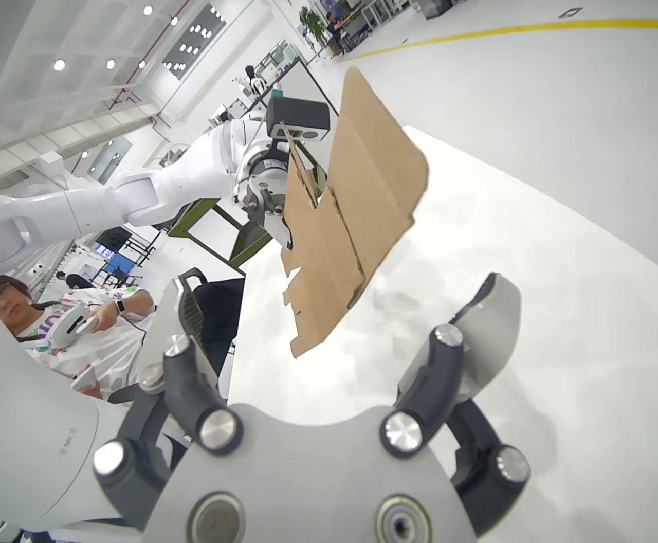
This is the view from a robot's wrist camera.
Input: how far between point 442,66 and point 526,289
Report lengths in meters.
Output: 2.530 meters
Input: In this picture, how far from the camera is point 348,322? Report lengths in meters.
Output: 0.374 meters
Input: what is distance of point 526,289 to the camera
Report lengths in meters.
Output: 0.236 meters
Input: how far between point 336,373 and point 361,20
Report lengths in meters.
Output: 5.546 meters
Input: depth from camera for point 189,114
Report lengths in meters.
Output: 5.185 meters
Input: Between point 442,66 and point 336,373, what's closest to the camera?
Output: Point 336,373
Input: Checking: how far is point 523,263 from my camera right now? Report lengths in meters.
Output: 0.251 meters
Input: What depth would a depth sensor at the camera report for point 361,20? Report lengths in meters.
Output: 3.900 meters
